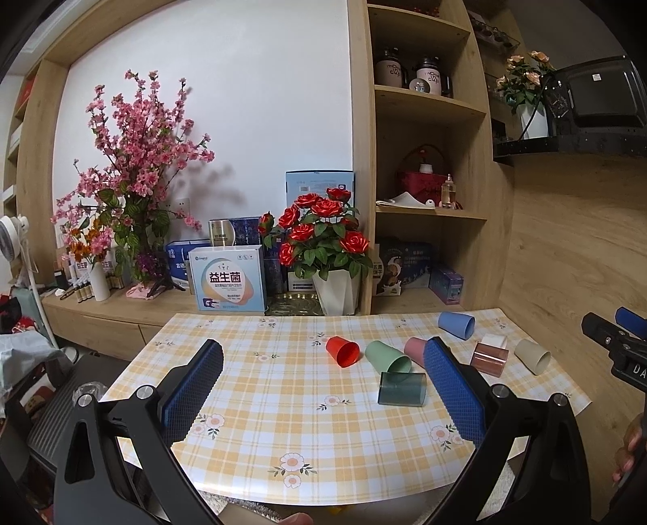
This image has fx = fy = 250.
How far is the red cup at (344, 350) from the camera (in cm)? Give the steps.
True span ≈ 8.4 cm
Opposite edges: (333, 336), (354, 363)
Span in the image = √((354 - 333)² + (363 - 336)²) = 34 px
Depth = focal length × true span / span in the image = 250 × 8.4 / 34 = 61.8 cm
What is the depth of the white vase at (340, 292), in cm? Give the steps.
True span ≈ 13.4 cm
Opposite edges: (317, 292), (358, 292)
Span in the image = 358 - 317 = 41 px
Depth = focal length × true span / span in the image = 250 × 13.4 / 41 = 81.7 cm
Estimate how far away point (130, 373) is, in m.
0.462
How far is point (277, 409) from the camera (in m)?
0.433
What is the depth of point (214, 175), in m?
1.012
